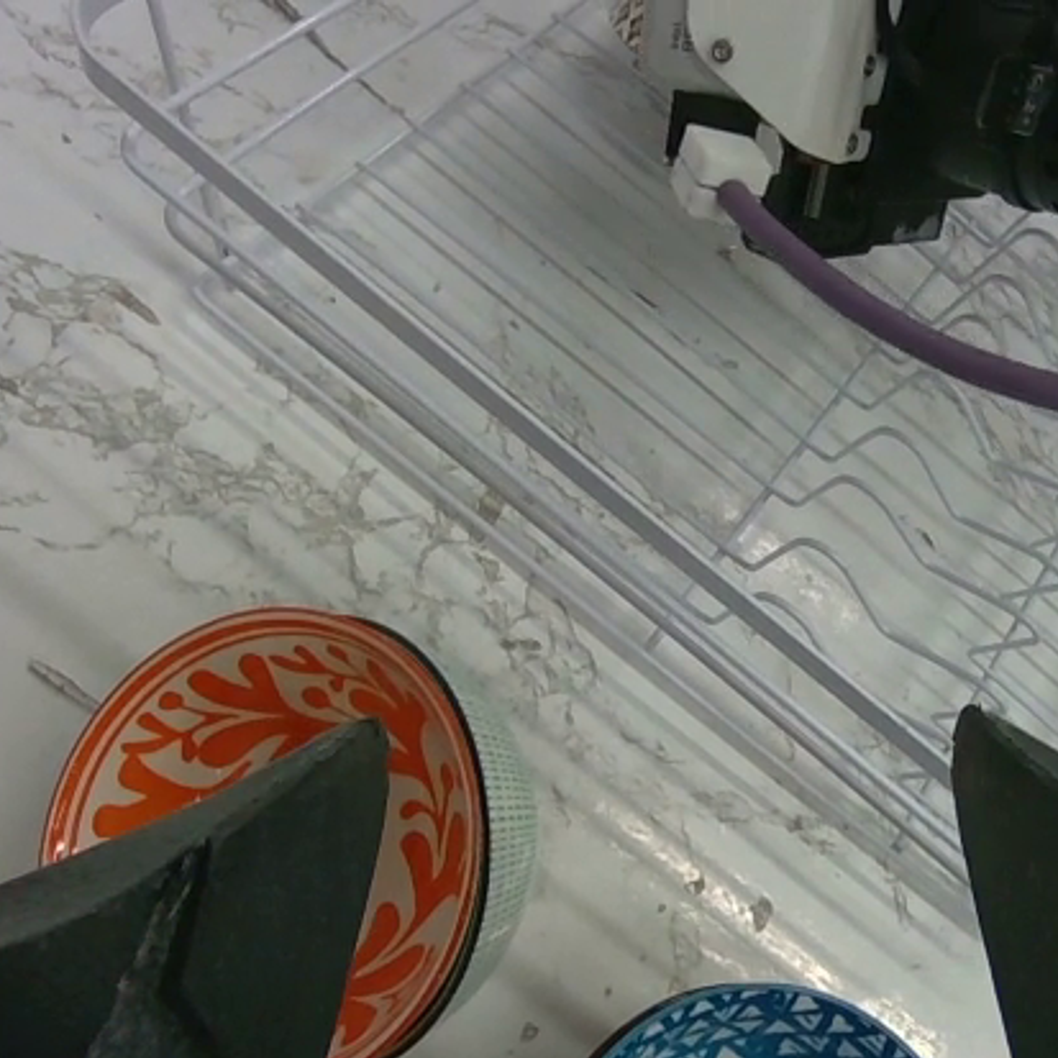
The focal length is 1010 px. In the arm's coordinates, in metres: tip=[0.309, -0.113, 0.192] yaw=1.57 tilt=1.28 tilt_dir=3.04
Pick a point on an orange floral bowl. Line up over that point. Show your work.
Orange floral bowl: at (249, 685)
Where the gripper would land: (502, 890)
Error right in the picture: about -0.076 m
Error up in the picture: about 0.045 m
Picture right, in the arm's axes = (cos(yaw), sin(yaw)) = (cos(1.57), sin(1.57)) = (0.001, 1.000)
Picture up, in the arm's axes = (-sin(yaw), cos(yaw)) = (-1.000, 0.001)
Move = error right * picture right + error up * picture up = -0.076 * (0.001, 1.000) + 0.045 * (-1.000, 0.001) = (-0.045, -0.076) m
Goal = tip + move = (0.309, -0.113) + (-0.045, -0.076) = (0.264, -0.189) m
Length of the move = sqrt((-0.045)^2 + (-0.076)^2) = 0.088 m
Already lined up (within 0.02 m)? 0.088 >= 0.02, so no
